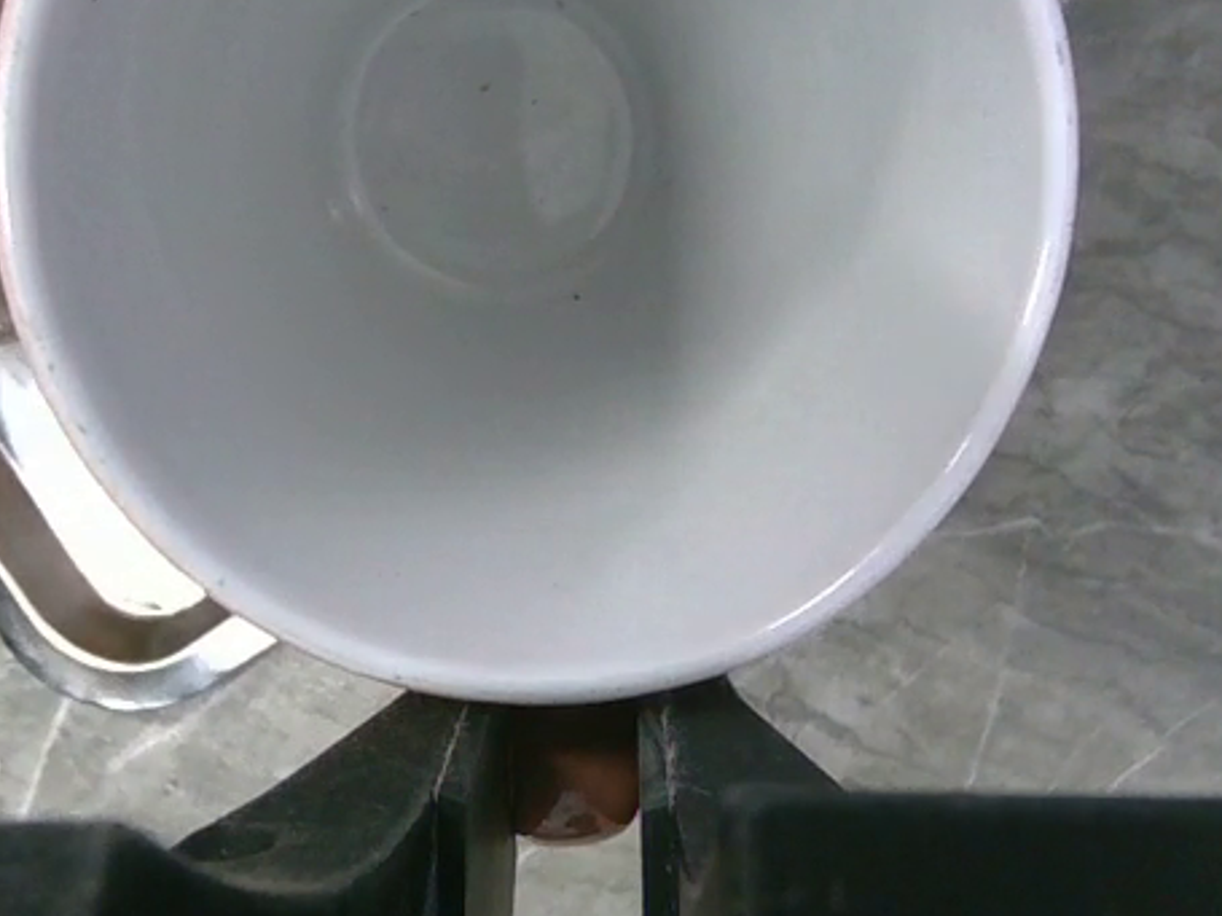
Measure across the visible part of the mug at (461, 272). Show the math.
Real size ≈ 7.9 cm
Opposite edges: (4, 272), (1062, 272)
Size in pixels = 1062 - 4 = 1058 px
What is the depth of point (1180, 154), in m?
0.245
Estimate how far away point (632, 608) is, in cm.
10.2
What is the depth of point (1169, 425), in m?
0.251
